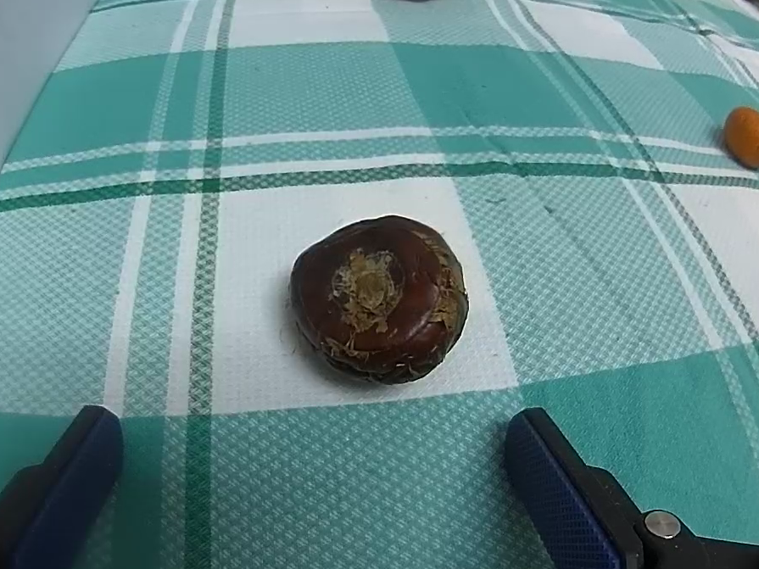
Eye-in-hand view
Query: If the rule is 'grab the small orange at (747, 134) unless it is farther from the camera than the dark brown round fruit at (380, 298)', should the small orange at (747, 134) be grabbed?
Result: no
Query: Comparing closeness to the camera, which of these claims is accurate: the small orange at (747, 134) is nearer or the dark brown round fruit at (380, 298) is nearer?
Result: the dark brown round fruit is nearer
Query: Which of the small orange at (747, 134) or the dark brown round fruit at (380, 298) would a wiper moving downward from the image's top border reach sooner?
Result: the small orange
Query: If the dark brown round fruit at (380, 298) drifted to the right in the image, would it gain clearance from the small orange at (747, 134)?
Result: no
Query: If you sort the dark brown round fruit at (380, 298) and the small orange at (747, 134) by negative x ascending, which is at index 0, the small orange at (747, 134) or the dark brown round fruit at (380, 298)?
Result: the small orange
